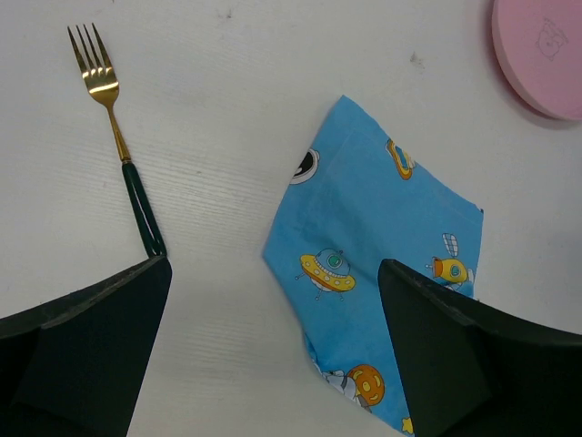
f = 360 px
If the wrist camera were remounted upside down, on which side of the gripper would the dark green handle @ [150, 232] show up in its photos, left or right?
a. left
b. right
b
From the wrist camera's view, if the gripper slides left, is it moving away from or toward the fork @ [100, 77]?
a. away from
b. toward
b
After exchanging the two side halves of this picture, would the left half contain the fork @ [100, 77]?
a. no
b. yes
a
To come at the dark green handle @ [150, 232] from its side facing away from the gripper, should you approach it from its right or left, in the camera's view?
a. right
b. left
b
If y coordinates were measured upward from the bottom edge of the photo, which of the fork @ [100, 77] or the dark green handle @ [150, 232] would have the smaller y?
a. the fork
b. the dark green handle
b
